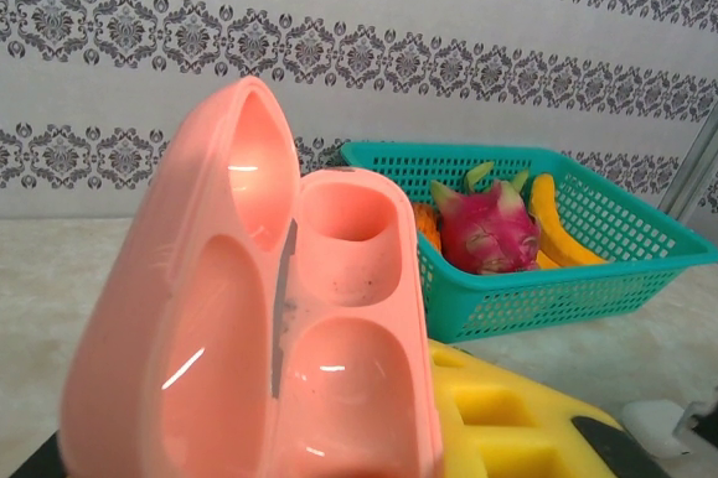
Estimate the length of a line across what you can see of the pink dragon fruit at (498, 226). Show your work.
Real size: about 9.7 cm
Edges: (440, 228), (535, 226)
Size in the image = sqrt((535 - 440)^2 + (228 - 226)^2) = 95 px
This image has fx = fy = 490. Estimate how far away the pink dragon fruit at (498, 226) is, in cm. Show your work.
Depth = focal length * real size / size in the image = 490 * 9.7 / 95 = 50.0 cm
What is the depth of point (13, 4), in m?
0.41
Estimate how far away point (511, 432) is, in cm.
6.3
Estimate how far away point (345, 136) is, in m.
0.58
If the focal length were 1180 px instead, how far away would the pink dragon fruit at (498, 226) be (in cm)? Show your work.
Depth = focal length * real size / size in the image = 1180 * 9.7 / 95 = 120.5 cm
